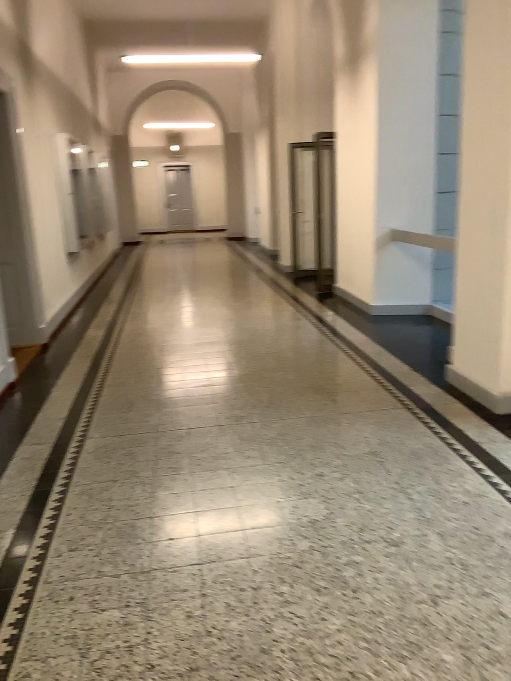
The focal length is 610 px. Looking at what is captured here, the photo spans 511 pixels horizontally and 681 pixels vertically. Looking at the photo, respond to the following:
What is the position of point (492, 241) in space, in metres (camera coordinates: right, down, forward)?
(1.49, -0.62, 3.79)

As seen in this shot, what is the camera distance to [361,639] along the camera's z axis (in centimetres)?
199

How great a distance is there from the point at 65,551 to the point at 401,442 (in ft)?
6.13

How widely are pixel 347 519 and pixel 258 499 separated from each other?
0.44 m

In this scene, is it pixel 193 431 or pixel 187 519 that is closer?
pixel 187 519

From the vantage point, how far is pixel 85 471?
3249 millimetres

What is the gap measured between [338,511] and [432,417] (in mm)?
1300

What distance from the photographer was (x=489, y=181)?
3.74 meters

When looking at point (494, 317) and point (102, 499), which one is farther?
point (494, 317)

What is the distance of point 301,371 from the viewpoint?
481cm

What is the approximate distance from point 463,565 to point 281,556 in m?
0.70

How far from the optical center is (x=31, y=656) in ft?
6.54

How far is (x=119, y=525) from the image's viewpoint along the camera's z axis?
8.92 ft

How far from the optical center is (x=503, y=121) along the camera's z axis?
3579mm

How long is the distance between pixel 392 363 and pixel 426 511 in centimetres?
230

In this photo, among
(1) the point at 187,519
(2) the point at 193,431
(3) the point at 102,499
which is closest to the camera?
(1) the point at 187,519

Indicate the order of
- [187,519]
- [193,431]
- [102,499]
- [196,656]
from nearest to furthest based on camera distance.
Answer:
[196,656]
[187,519]
[102,499]
[193,431]

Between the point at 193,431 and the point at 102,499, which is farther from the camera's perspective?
the point at 193,431

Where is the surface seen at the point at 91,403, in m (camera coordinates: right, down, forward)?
(-1.15, 0.44, 4.28)

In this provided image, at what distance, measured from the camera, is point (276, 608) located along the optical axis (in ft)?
7.08

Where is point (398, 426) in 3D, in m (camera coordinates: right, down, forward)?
(0.87, 0.52, 3.68)

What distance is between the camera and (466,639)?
77.6 inches

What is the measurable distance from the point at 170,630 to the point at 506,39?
11.5ft
